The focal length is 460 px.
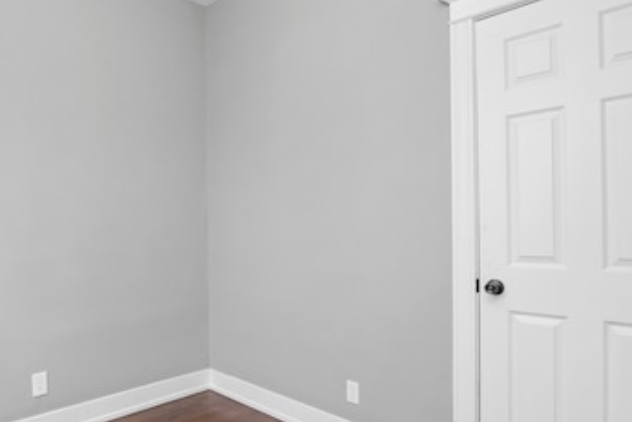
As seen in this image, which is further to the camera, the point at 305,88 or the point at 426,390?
the point at 305,88

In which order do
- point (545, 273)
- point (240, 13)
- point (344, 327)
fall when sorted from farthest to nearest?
point (240, 13), point (344, 327), point (545, 273)

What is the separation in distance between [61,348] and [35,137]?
1.27m

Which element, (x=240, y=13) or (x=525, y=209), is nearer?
(x=525, y=209)

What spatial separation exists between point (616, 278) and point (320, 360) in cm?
148

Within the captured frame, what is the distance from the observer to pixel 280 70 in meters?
3.03

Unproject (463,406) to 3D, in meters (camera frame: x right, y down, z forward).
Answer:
(0.63, 0.90, 2.27)

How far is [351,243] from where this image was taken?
269 cm

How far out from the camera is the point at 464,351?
2.27 meters

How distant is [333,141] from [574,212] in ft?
3.96

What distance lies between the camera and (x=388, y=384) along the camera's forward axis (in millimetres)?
2519

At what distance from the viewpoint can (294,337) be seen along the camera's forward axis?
9.60 feet

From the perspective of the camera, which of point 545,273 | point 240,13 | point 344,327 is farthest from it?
point 240,13

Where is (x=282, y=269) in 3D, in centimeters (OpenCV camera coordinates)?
(-25, 39, 301)

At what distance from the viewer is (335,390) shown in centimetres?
272

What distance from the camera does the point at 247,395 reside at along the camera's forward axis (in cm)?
313

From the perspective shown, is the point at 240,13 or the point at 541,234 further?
the point at 240,13

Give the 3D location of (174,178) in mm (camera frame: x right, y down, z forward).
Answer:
(-1054, -236, 3231)

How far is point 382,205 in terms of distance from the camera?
2581 mm

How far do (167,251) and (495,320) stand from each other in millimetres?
2060

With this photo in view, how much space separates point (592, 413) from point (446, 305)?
0.64 m

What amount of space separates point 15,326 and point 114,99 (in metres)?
1.55

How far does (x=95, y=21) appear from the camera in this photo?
278 cm
